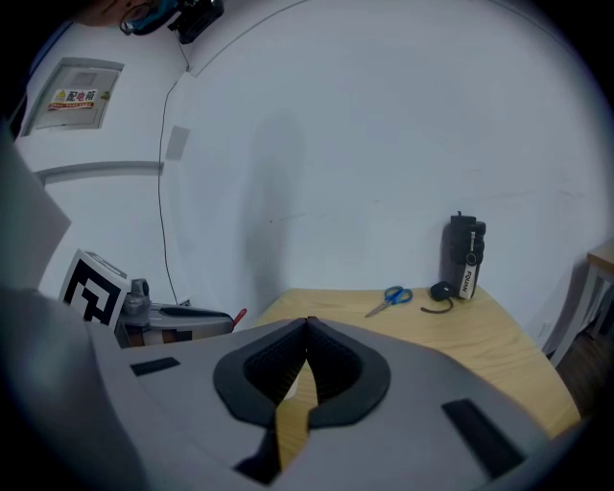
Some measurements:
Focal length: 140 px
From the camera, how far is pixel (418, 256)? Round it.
About 13 in

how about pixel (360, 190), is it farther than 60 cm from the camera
No

